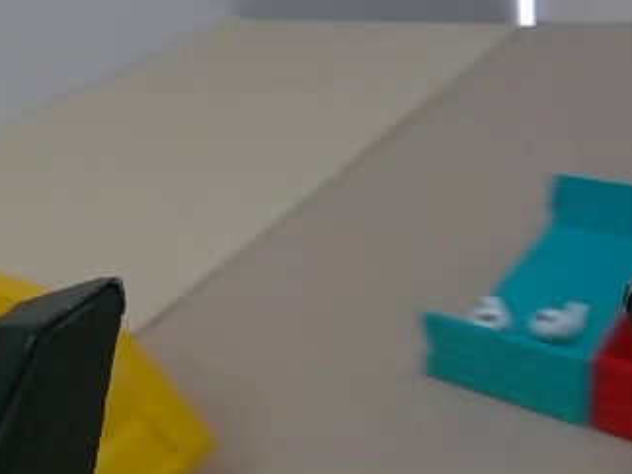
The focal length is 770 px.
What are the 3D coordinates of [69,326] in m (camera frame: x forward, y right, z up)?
(0.081, -0.026, -0.010)

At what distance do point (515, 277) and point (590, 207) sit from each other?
0.061m

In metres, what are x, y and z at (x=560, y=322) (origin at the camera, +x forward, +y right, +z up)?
(0.322, 0.102, -0.036)

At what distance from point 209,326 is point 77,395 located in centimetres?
29.9

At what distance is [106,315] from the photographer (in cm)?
9.4

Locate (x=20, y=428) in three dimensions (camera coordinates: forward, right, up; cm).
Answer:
(6.8, -2.6, -1.7)

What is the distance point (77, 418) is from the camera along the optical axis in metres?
0.081

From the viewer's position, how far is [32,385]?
0.071m

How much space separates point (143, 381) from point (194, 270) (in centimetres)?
17.2

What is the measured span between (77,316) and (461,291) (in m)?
0.306

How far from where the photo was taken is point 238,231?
1.521ft

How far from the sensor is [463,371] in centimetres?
30.9

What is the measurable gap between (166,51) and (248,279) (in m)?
0.513

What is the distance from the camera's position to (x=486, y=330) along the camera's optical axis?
0.295 meters

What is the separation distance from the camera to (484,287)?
0.374m

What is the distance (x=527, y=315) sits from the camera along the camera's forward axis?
344mm

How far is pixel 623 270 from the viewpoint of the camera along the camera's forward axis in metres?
0.363

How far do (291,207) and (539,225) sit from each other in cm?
15.0
